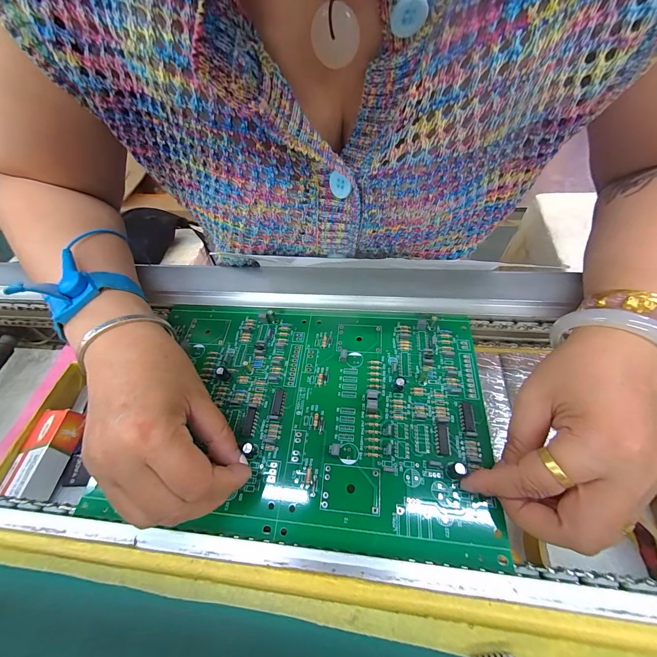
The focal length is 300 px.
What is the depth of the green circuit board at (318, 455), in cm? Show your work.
Edges: (178, 526), (507, 526)
True size: about 24.2 cm
Size in pixels = 507 - 178 = 329 px
Depth = focal length * true size / size in pixels = 300 * 24.2 / 329 = 22.1 cm
